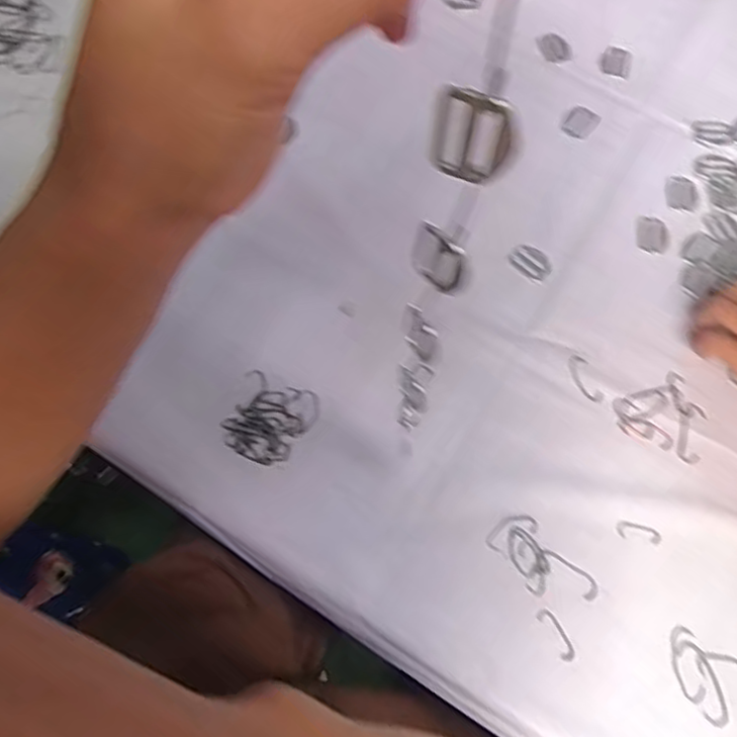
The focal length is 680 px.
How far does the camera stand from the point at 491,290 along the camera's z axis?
0.538m

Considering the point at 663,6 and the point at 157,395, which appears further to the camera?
the point at 663,6

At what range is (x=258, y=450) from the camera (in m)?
0.498

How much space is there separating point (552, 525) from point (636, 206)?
10.94 inches

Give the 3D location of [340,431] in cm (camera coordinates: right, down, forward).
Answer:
(-2.1, 4.7, 50.3)

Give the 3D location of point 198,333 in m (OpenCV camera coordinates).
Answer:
(-0.131, -0.027, 0.522)

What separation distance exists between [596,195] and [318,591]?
1.286 ft

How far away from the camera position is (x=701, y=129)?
0.593 m

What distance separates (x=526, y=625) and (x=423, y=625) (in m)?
0.071

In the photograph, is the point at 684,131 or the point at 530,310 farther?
the point at 684,131

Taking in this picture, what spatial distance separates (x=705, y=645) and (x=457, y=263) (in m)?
0.368

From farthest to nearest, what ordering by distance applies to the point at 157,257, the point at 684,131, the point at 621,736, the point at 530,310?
the point at 684,131, the point at 530,310, the point at 621,736, the point at 157,257

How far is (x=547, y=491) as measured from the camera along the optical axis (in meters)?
0.493

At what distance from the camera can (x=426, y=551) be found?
1.581 feet

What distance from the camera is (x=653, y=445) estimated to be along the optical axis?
19.88 inches

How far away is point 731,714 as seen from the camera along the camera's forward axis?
448 millimetres

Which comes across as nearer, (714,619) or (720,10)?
(714,619)

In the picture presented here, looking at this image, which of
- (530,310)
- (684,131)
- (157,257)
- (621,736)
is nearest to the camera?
(157,257)

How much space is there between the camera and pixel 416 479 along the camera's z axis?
1.625 ft

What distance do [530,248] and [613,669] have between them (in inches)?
12.59

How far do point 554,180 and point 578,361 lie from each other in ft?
0.530

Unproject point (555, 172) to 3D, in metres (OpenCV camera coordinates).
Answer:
(0.159, -0.167, 0.577)

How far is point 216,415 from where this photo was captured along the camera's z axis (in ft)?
1.649
